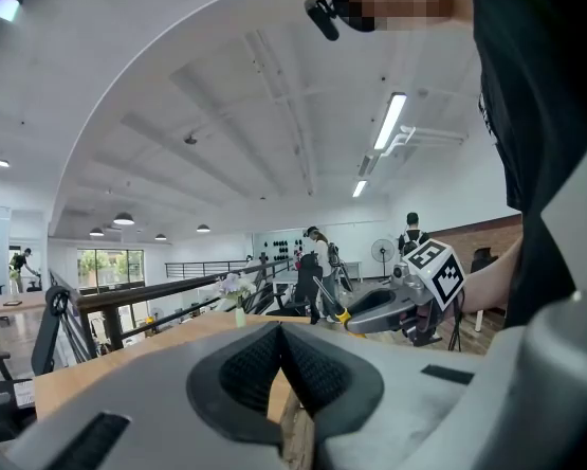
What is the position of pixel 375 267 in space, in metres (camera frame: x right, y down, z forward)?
(2.933, 1.113, 5.328)

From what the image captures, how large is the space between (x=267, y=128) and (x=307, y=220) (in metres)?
3.490

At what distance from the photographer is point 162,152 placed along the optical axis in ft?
9.281

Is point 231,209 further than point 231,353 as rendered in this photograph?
Yes

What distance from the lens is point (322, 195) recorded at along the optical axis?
5826mm

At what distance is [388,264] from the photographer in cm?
517.3

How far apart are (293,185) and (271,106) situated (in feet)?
10.624

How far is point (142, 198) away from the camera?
13.203ft

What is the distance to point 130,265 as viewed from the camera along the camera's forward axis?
14.383ft

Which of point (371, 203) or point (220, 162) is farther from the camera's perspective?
point (371, 203)

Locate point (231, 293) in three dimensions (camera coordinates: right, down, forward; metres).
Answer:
(-0.337, 0.320, 0.796)

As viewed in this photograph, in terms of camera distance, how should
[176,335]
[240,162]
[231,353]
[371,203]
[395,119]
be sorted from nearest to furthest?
[231,353]
[176,335]
[395,119]
[240,162]
[371,203]

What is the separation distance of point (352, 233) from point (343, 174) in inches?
81.23

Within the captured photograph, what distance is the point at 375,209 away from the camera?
550.0cm

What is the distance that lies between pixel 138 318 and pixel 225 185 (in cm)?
624.0

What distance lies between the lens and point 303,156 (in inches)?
141.55

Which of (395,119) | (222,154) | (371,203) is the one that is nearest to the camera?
(395,119)

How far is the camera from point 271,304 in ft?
9.216

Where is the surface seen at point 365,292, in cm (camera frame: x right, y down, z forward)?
(13.1, 10.2, 26.8)

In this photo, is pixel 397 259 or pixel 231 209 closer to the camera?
pixel 397 259

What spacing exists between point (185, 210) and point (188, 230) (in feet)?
2.834

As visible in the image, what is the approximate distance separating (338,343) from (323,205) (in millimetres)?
5918

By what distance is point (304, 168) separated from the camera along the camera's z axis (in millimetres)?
4152
